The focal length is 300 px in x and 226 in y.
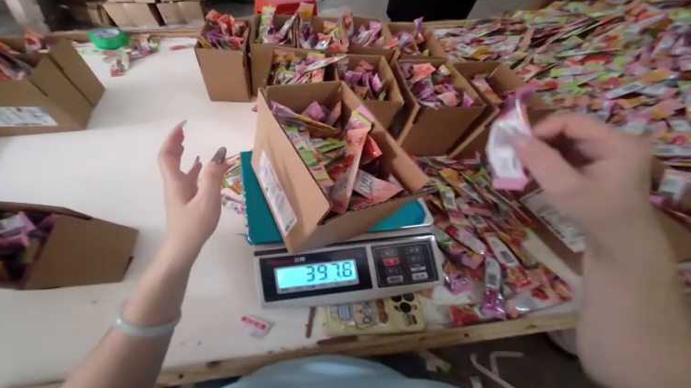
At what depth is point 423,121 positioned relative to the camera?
1.825 feet

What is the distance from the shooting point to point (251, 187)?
0.43 m

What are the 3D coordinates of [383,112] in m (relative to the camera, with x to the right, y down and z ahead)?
(0.069, -0.202, 0.554)

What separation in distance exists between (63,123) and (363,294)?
0.76 meters

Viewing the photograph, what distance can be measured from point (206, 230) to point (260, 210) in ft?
0.52

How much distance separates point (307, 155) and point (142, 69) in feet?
2.66

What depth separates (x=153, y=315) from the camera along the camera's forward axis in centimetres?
25.6

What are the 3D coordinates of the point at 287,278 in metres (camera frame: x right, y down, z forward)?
(-0.085, 0.155, 0.430)

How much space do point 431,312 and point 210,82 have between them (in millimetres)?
728

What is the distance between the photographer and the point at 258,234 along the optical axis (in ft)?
1.32

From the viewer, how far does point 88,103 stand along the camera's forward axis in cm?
58.6

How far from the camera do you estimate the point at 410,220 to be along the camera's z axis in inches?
18.40

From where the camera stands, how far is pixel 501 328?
0.50 metres

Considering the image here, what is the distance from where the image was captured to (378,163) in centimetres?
32.7

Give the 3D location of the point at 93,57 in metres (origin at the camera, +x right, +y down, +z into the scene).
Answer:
(-0.758, -0.542, 0.705)

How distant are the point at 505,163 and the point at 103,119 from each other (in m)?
0.81

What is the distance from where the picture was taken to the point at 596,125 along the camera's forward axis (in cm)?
21.1
